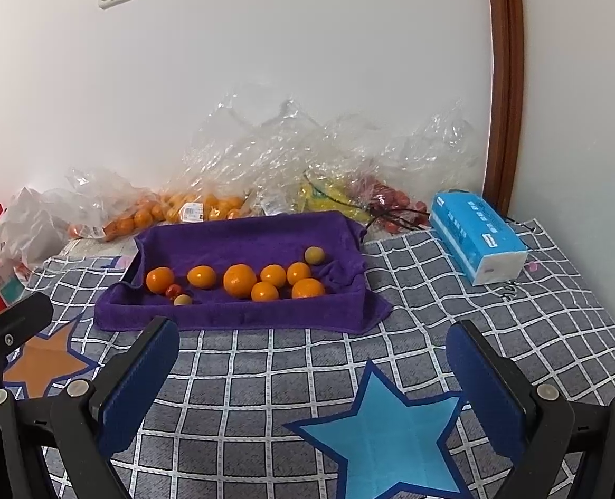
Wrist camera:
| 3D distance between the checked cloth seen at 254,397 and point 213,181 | 0.424 m |
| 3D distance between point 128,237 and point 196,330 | 0.324 m |
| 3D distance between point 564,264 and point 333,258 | 0.396 m |
